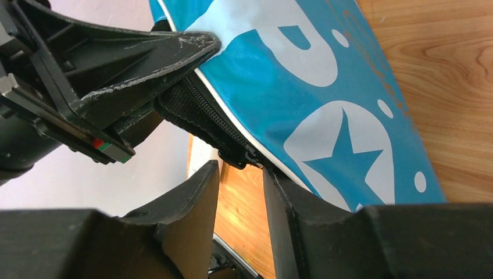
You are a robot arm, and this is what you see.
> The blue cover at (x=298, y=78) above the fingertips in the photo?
yep
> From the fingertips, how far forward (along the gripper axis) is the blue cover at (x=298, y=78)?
about 3.5 cm
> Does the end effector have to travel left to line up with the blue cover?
nope
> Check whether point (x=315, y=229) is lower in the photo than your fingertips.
yep
